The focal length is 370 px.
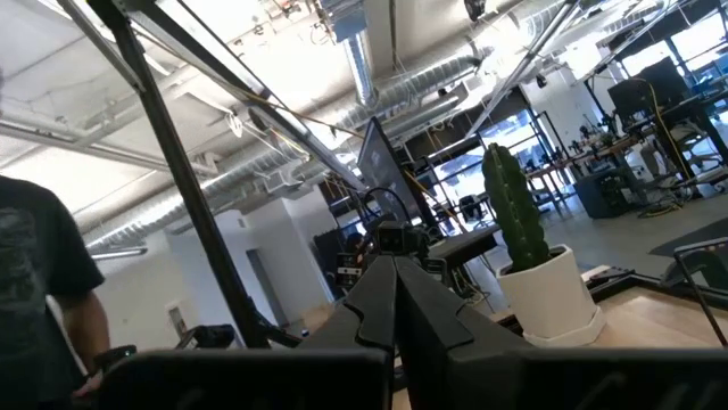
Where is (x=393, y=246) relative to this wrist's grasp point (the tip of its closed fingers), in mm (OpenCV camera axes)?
(44, 47, 507)

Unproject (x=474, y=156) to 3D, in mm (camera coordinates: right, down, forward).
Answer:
(1750, -774, 5611)

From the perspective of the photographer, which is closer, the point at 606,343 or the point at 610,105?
the point at 606,343

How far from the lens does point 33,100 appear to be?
8.102ft

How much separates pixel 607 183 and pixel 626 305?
4.841 meters

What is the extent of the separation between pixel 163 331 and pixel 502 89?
5.828 metres

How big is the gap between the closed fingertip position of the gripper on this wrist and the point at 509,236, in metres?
0.605

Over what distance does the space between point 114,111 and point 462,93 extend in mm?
4427

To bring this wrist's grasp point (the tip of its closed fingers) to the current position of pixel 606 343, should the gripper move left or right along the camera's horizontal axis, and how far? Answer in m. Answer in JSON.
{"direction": "right", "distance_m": 0.355}

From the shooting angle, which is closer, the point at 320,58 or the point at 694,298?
the point at 694,298

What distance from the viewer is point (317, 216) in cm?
558.6

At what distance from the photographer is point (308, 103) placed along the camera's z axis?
4.137 m

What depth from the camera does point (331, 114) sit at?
4344mm

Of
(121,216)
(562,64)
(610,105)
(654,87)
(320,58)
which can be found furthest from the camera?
(562,64)

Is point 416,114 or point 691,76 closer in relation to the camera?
point 691,76

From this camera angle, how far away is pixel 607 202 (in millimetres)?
4656

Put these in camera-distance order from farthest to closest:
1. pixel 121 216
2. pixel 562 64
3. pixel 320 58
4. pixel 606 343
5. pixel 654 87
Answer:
1. pixel 562 64
2. pixel 121 216
3. pixel 654 87
4. pixel 320 58
5. pixel 606 343

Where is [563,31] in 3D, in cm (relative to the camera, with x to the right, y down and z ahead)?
(283.6, -245.1, 507.7)

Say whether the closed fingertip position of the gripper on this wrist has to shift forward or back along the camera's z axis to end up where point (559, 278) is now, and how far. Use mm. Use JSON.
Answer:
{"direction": "forward", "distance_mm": 486}

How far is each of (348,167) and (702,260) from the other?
4579 mm

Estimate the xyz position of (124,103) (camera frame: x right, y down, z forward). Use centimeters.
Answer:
(-182.9, -80.9, 282.9)

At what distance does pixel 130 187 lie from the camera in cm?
400.9

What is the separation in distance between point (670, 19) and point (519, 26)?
2.018 m

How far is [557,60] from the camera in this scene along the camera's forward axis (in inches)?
215.48

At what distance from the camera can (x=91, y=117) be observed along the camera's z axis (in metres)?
2.820

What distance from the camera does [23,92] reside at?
2.398 metres

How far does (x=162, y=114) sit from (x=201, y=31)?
1245 mm
